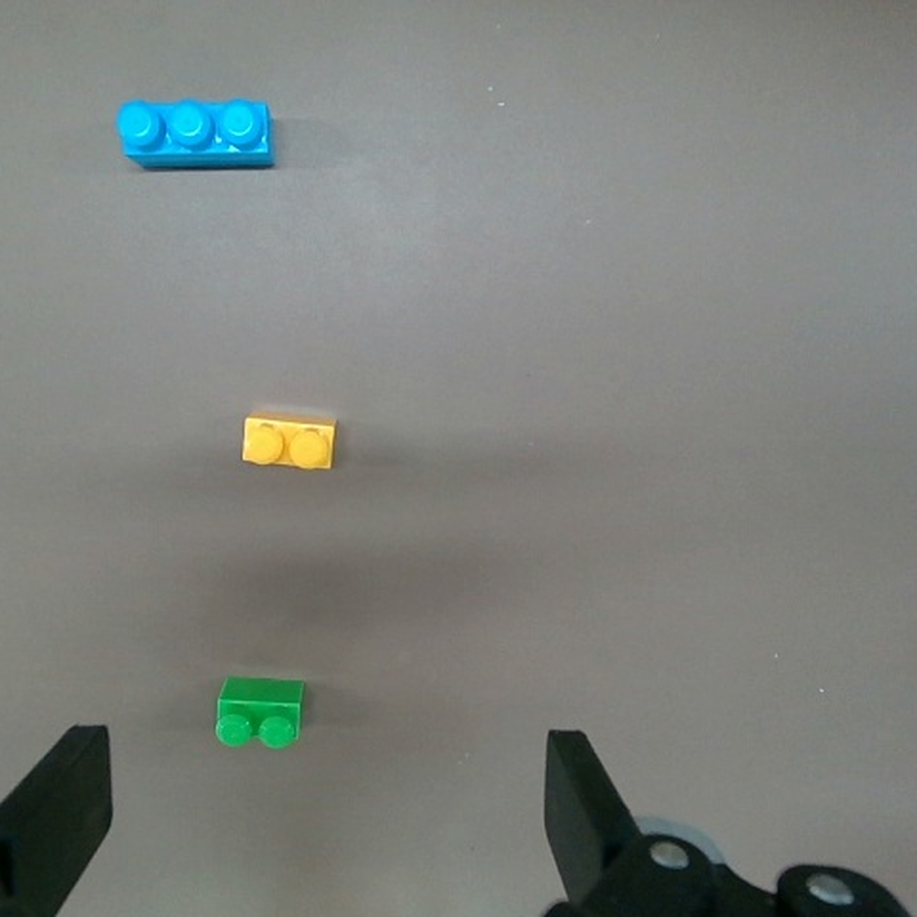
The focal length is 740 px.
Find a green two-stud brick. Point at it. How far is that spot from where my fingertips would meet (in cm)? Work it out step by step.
Where the fingertips would meet: pixel (332, 746), depth: about 16.4 cm
Green two-stud brick: pixel (260, 707), depth: about 56.2 cm
Ahead = object depth - fingertip depth = 56.2 - 16.4 = 39.8 cm
Right of the fingertips: about -7.9 cm
Down from the fingertips: about 12.1 cm
Straight-line distance = sqrt(ahead^2 + right^2 + down^2) = sqrt(39.8^2 + (-7.9)^2 + 12.1^2) = 42.3 cm
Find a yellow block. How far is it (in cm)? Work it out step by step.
Position in the image: (289, 440)
Edges: (245, 436), (333, 445)
Size in pixels = sqrt((333 - 245)^2 + (445 - 436)^2) = 88 px
True size: about 6.1 cm
Depth = focal length * true size / size in pixels = 740 * 6.1 / 88 = 51.3 cm
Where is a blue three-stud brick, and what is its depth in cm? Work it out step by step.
Position in the image: (167, 134)
Edges: (121, 133), (270, 133)
Size in pixels = 270 - 121 = 149 px
True size: about 9.3 cm
Depth = focal length * true size / size in pixels = 740 * 9.3 / 149 = 46.2 cm
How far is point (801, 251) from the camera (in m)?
0.540
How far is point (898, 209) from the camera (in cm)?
53.5
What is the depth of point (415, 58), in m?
0.504
